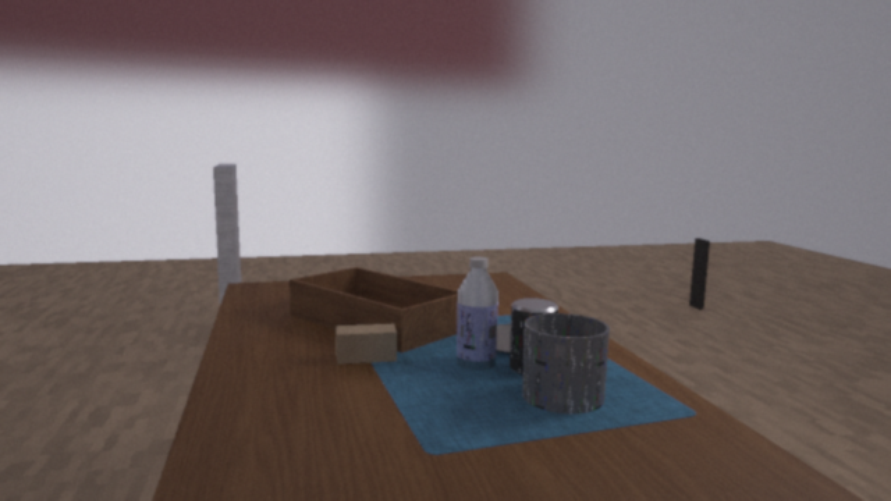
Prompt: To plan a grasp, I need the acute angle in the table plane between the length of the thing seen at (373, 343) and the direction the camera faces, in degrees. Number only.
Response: 79

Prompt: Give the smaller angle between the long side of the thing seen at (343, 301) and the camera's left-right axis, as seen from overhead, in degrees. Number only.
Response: 42

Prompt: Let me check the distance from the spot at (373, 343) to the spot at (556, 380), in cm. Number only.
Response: 32.4

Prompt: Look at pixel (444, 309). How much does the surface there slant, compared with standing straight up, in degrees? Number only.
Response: 0

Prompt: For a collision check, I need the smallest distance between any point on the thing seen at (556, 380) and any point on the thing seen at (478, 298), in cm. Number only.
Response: 8.6

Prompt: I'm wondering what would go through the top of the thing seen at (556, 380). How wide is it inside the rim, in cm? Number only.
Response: 11.2

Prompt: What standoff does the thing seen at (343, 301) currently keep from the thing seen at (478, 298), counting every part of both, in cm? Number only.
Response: 9.0

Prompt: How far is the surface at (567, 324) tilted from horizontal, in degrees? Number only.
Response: 90

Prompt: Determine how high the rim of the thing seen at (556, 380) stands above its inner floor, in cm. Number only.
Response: 10.5

